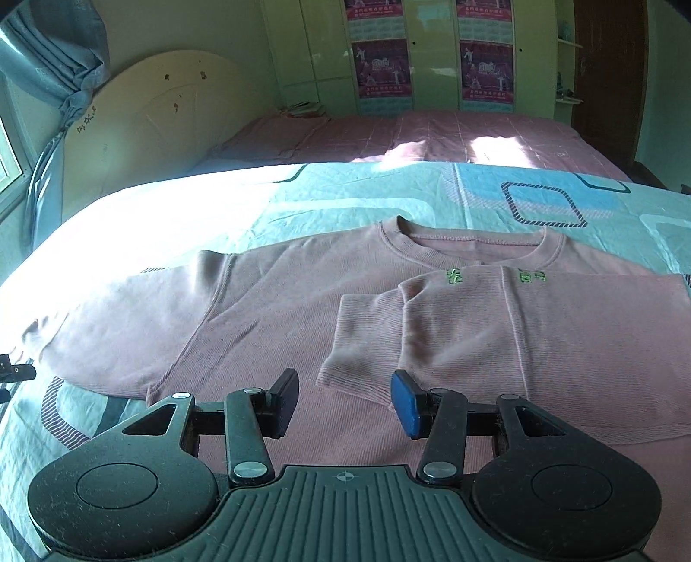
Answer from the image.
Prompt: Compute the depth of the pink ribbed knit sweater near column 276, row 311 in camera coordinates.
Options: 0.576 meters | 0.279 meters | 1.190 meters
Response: 0.279 meters

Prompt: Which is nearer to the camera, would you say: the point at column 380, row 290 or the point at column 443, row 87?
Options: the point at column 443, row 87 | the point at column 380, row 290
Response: the point at column 380, row 290

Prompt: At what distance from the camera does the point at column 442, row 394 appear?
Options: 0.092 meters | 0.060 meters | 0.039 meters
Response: 0.092 meters

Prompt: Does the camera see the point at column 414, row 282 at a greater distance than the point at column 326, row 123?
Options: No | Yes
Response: No

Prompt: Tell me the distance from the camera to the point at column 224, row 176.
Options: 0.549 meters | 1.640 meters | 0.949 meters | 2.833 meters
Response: 0.549 meters

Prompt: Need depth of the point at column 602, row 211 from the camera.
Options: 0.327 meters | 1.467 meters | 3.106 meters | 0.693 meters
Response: 0.327 meters

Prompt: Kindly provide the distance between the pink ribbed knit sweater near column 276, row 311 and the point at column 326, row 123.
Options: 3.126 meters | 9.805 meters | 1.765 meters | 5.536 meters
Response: 1.765 meters

